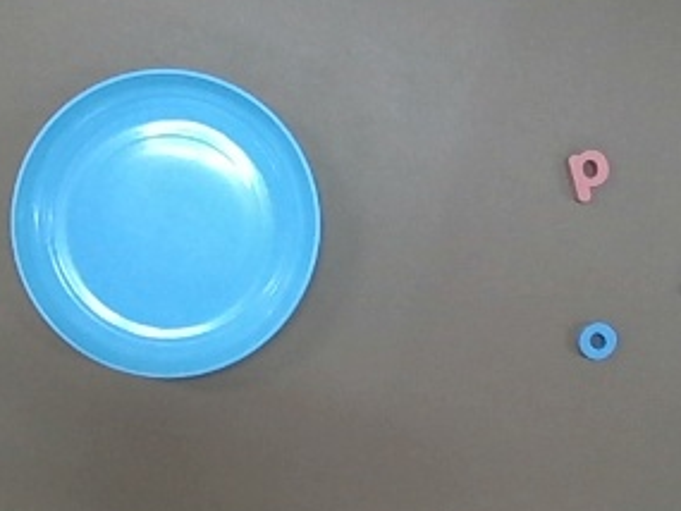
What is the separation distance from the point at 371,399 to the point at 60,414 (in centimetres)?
20.9

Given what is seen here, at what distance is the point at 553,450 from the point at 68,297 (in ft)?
1.12

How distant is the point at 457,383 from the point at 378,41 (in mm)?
234

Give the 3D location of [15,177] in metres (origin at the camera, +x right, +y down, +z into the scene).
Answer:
(-0.216, -0.052, 0.598)

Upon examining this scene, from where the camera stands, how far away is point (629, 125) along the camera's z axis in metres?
0.63

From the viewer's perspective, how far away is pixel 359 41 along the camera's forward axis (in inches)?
24.03

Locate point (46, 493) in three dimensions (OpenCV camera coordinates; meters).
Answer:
(-0.200, 0.161, 0.615)

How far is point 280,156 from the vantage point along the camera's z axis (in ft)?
1.96

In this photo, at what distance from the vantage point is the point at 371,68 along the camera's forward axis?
0.61 metres

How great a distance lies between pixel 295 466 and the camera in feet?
2.06

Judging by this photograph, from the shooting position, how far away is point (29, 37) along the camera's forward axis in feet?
1.94

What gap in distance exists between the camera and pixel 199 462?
62.2 centimetres

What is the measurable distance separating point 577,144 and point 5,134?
14.89 inches

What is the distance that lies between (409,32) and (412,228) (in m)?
0.13

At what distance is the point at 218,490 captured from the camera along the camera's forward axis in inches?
24.60

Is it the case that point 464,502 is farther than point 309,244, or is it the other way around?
point 464,502

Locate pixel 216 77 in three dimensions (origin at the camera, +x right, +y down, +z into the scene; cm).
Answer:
(-7.9, -11.3, 58.1)

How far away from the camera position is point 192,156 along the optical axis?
1.974 feet

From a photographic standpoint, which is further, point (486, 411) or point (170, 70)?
point (486, 411)

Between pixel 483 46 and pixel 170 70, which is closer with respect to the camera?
pixel 170 70

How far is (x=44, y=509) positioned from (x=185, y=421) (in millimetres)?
114
